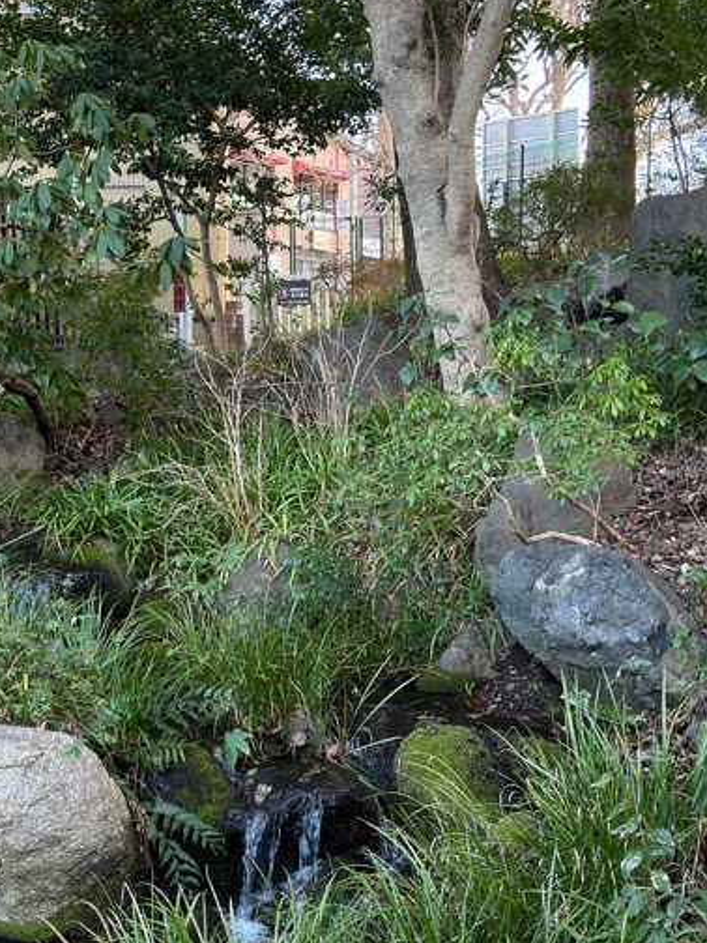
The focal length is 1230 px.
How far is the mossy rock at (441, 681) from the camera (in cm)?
552.3
